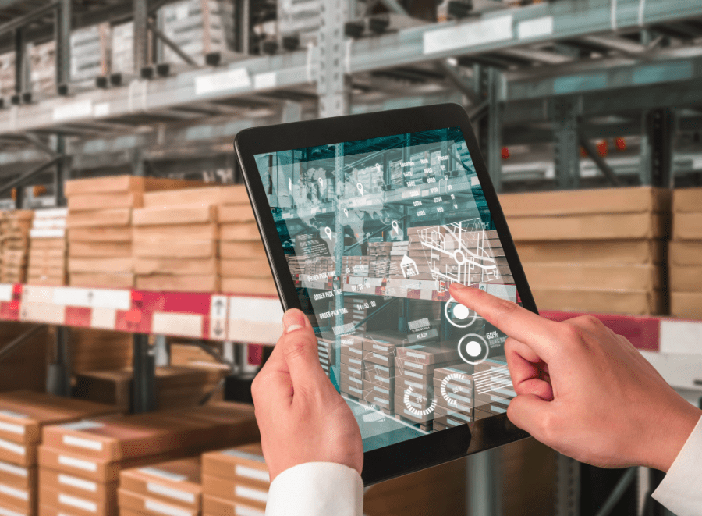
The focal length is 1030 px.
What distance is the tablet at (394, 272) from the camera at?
67.4 centimetres, roughly.
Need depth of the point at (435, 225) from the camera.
Roughly 68.9 centimetres from the viewpoint.
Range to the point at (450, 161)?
Close to 71.3 centimetres.
